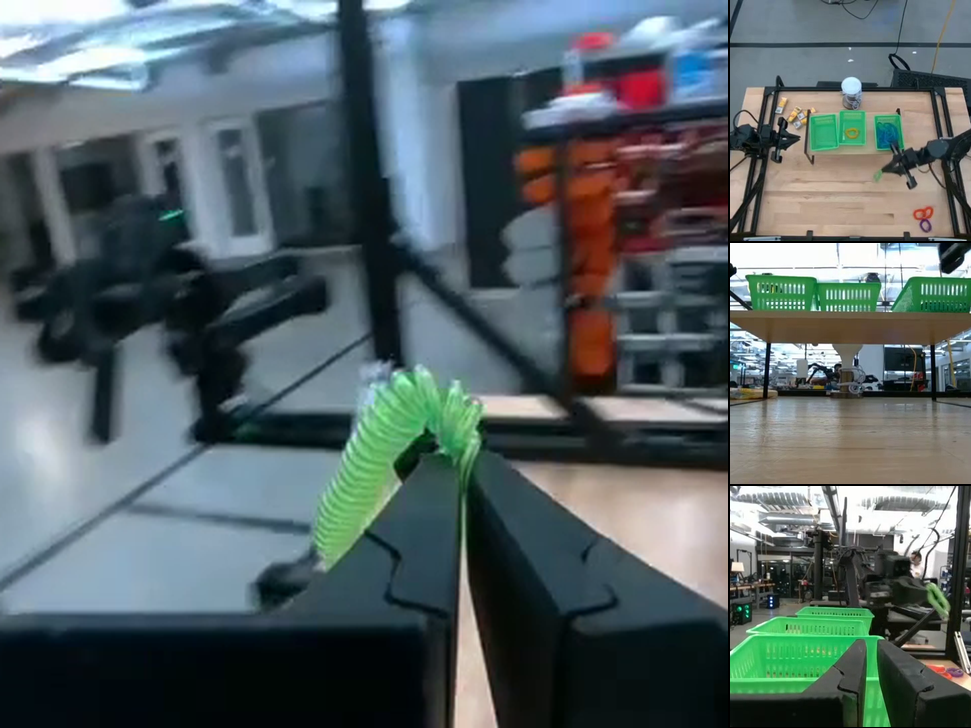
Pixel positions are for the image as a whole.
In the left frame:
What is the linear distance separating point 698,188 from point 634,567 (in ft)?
7.458

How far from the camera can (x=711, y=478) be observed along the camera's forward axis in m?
0.584

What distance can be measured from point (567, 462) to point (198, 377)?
0.430 m

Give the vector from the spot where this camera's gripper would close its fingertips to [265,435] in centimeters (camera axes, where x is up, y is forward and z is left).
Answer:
(-6.7, 67.9, 13.2)

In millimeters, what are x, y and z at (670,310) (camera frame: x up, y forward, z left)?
(175, 2081, -1005)

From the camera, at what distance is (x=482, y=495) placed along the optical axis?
0.086 metres

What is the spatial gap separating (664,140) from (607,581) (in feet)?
7.657

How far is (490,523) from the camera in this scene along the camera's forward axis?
0.267ft

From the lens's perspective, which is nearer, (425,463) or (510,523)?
(510,523)

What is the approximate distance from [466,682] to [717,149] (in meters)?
2.036

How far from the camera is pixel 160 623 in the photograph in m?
0.035

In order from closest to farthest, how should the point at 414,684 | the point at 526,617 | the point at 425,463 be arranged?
the point at 414,684, the point at 526,617, the point at 425,463

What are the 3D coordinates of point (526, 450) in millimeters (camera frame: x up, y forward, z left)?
(-88, 658, -167)

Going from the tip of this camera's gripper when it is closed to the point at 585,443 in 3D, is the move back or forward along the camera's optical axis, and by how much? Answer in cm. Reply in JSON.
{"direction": "forward", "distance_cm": 53.6}

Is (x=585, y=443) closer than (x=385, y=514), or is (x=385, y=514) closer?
(x=385, y=514)

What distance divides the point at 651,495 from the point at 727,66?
6.133 feet

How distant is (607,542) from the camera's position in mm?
71

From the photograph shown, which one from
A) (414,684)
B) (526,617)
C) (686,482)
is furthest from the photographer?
(686,482)

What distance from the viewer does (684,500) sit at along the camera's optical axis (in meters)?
0.552

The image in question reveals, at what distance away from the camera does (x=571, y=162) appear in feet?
7.668

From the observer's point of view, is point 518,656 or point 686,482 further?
point 686,482

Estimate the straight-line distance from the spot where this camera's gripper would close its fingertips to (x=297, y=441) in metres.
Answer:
0.670

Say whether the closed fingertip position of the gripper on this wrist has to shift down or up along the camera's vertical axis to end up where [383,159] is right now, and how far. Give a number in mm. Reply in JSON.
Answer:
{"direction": "up", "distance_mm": 215}

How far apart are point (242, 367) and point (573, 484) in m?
0.412

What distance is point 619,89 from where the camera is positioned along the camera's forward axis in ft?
7.168

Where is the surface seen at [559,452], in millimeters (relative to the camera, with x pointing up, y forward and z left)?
(-89, 650, -198)

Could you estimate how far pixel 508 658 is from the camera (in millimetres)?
76
